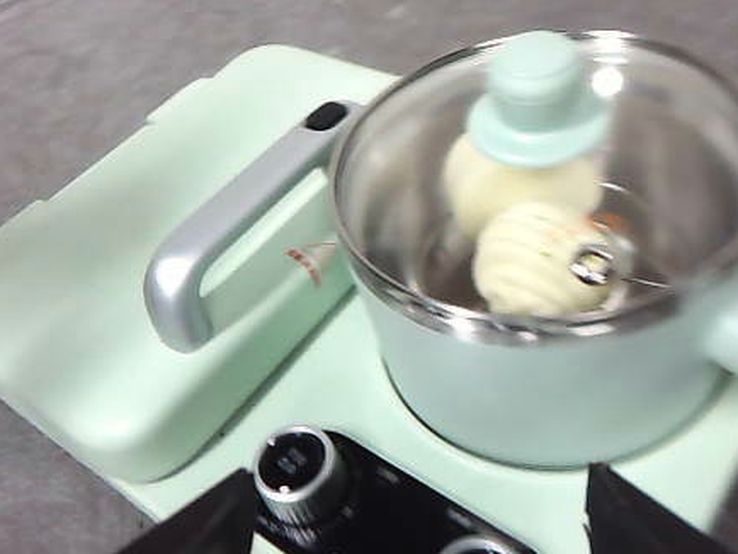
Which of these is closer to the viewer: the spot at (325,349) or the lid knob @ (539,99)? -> The lid knob @ (539,99).
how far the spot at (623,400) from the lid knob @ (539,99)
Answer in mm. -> Approx. 105mm.
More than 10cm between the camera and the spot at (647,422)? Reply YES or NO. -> YES.
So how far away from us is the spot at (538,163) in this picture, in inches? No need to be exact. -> Approx. 10in.
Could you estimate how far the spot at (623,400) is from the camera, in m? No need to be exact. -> Approx. 0.26m.
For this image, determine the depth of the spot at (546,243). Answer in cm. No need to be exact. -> Approx. 28cm.
